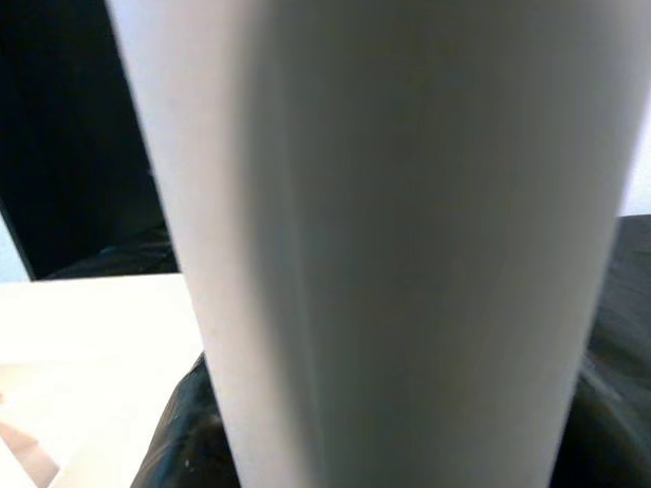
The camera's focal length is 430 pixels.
Input: What is the depth value of the surface at 543,329?
[A] 2cm
[B] 3cm
[C] 13cm
[D] 7cm
Output: [D]
Input: I want to know how far the surface at 231,225 is from the surface at 177,426.
[A] 3cm
[B] 2cm
[C] 1cm
[D] 5cm
Output: [A]
Input: From the surface at 380,18, how far is the surface at 543,329?
[A] 10cm
[B] 5cm
[C] 3cm
[D] 2cm
Output: [B]
Input: How far from the camera would you say the surface at 222,303 is?
[A] 3cm
[B] 7cm
Output: [B]
Input: Depth to the surface at 464,274, please.
[A] 5cm
[B] 2cm
[C] 10cm
Output: [A]
